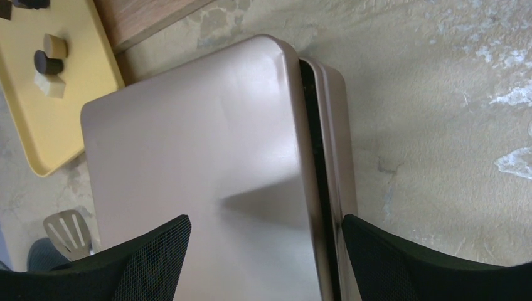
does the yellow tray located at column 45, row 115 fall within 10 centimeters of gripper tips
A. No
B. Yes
A.
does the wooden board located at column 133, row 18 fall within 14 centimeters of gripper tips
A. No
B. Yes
A.
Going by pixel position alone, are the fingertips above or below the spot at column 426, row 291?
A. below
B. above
B.
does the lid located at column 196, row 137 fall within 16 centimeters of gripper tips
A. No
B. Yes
B.
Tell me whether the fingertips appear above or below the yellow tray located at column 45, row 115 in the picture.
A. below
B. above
A.
